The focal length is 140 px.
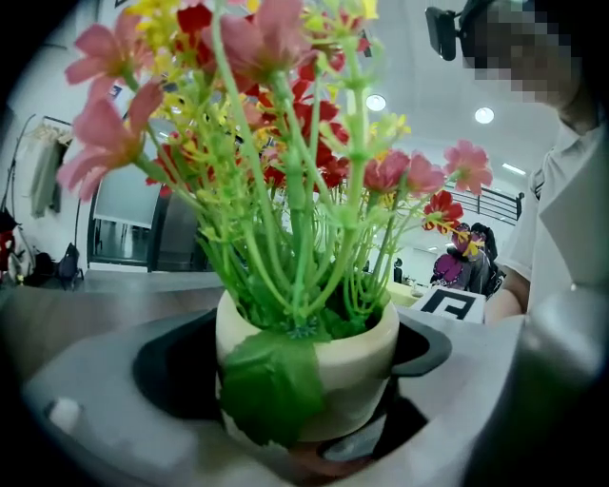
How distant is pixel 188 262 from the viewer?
79.56 inches

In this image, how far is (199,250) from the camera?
2.13 meters

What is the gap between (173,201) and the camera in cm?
163.7

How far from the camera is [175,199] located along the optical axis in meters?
1.66

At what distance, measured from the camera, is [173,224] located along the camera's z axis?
1711mm
